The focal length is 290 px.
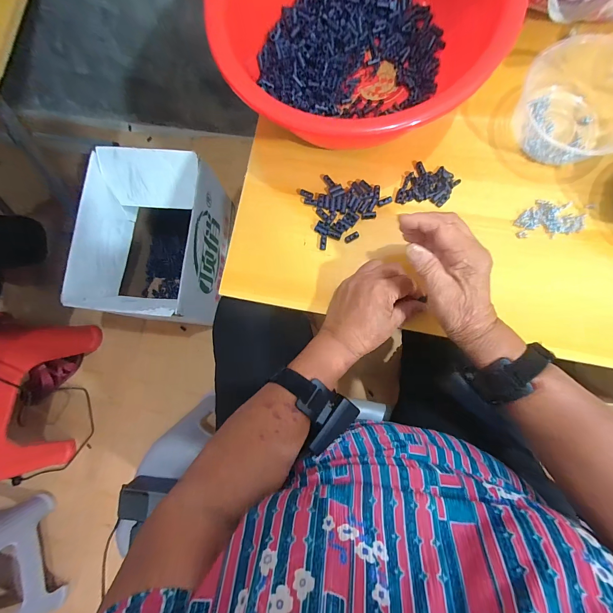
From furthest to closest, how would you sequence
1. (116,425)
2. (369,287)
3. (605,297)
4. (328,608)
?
(116,425) > (605,297) > (369,287) > (328,608)

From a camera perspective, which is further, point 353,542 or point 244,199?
point 244,199

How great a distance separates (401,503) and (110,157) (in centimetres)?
88.0

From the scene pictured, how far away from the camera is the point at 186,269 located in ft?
2.169

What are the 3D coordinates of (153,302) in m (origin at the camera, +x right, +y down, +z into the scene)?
(-0.387, -0.011, 0.736)

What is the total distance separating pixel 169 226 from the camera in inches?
35.57

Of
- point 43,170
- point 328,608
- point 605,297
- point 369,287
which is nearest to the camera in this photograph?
point 328,608

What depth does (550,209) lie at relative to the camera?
14.26 inches

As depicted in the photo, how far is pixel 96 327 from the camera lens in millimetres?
977

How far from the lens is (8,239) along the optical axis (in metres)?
0.765

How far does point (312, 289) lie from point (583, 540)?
314mm

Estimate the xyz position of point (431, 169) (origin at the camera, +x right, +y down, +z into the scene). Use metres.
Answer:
(0.166, -0.182, 0.387)

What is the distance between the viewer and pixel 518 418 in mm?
267

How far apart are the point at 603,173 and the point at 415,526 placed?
463mm

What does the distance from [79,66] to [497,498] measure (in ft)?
4.220

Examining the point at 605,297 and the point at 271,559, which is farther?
the point at 605,297

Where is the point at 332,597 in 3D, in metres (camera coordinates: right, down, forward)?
(0.014, 0.160, 0.160)

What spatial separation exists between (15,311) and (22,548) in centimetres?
76.7

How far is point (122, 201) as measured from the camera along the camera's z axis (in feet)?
2.457

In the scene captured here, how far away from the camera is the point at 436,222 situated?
0.275 meters

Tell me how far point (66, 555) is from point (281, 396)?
1127mm

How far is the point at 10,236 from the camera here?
76.8cm

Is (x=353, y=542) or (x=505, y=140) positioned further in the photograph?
(x=505, y=140)
